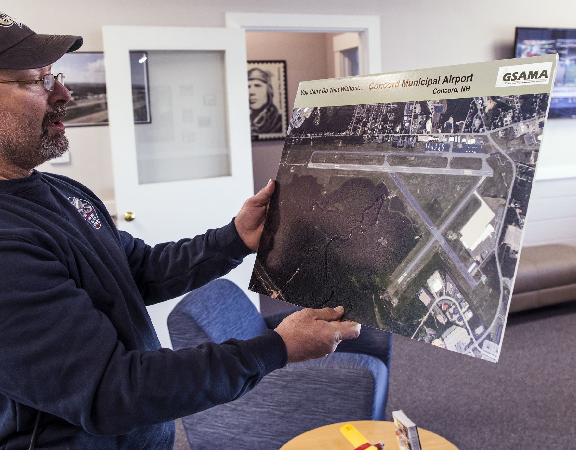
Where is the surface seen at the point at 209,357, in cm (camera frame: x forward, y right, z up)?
(89, -12, -20)

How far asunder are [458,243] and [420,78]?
314 mm

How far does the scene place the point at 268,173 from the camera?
249 inches

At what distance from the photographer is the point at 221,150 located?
3.83 metres

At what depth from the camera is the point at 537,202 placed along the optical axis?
16.2 ft

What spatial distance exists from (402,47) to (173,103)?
1.82m

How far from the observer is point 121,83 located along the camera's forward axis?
3.36 meters

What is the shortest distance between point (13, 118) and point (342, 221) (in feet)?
1.97

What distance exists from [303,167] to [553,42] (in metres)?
4.27

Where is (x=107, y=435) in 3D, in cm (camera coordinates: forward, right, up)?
(96, -30, -35)

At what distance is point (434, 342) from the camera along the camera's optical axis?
0.95 metres

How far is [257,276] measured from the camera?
4.05ft

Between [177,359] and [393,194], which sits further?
[393,194]

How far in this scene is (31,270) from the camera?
0.81 meters

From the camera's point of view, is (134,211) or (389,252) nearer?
(389,252)

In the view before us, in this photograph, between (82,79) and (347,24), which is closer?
(82,79)

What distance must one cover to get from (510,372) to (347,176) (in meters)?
2.60

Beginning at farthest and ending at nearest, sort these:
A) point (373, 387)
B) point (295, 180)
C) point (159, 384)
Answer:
point (373, 387) > point (295, 180) > point (159, 384)

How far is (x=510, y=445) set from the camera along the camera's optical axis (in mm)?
2524

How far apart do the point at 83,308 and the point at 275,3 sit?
3.55m

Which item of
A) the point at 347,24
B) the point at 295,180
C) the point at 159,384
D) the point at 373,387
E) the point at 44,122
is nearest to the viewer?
the point at 159,384

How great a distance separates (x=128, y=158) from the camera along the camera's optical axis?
341 centimetres

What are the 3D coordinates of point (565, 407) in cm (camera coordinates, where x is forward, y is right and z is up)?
(286, 133, -88)
